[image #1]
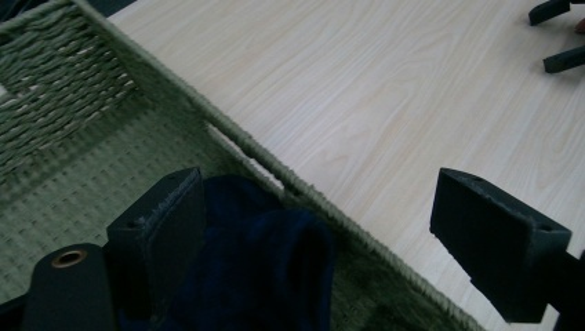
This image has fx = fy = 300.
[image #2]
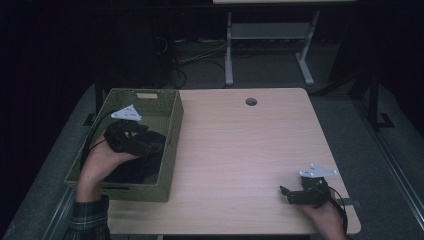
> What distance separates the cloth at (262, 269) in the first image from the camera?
13.0 cm
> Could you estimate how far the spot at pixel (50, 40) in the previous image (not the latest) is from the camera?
24.3 cm
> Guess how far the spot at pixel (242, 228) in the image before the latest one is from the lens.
14.2 cm
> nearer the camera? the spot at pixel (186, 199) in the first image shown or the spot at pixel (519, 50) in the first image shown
the spot at pixel (186, 199) in the first image shown
